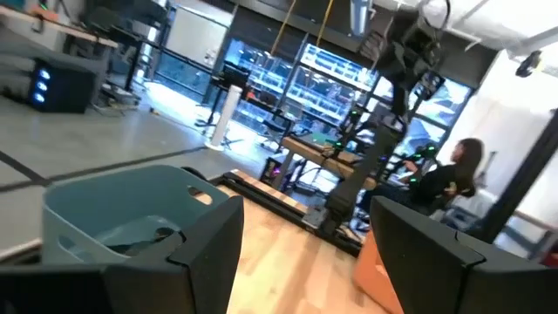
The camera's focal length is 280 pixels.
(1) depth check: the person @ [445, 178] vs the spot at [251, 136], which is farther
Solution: the spot at [251, 136]
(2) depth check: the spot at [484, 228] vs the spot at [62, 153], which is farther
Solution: the spot at [62, 153]
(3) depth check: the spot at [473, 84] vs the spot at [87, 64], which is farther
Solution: the spot at [473, 84]
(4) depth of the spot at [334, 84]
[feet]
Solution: about 15.2 ft
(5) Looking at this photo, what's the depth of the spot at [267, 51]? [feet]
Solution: about 15.8 ft
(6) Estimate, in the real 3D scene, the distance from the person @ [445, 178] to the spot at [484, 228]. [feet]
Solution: about 6.0 ft
